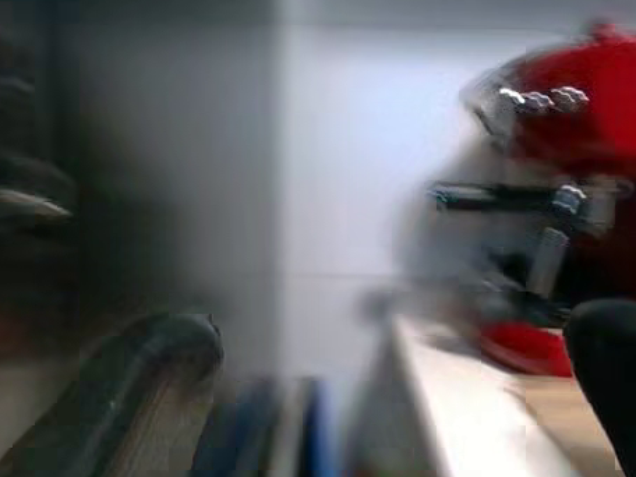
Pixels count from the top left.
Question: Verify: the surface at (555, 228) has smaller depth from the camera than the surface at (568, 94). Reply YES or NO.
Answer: NO

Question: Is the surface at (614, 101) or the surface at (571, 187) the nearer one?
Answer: surface at (614, 101)

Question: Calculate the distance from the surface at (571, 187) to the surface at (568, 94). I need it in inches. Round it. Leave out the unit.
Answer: 4

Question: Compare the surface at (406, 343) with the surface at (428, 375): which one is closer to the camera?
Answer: surface at (428, 375)

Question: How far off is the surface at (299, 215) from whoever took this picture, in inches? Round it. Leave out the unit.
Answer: 26

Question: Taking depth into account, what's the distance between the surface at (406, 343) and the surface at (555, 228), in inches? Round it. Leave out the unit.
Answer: 7

